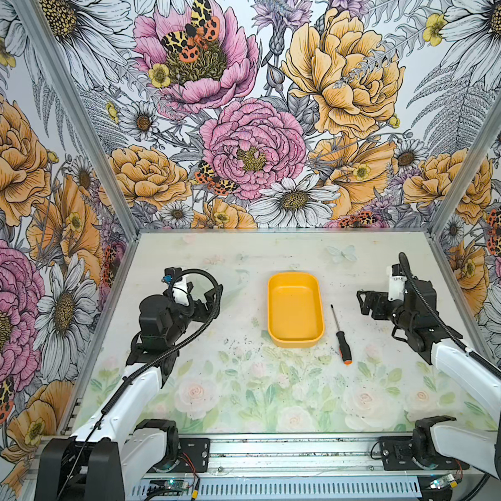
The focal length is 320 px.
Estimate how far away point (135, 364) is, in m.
0.60
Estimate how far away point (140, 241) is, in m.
1.22
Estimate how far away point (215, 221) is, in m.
1.25
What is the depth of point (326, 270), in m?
1.12
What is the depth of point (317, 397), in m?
0.84
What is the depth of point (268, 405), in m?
0.83
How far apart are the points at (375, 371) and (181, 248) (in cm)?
78.4
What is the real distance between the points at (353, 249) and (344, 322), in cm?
31.0
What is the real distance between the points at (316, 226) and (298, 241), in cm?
11.2
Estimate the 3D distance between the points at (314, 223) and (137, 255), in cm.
68.4
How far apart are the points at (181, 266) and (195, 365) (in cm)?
33.3
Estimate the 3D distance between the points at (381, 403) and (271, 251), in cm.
60.6
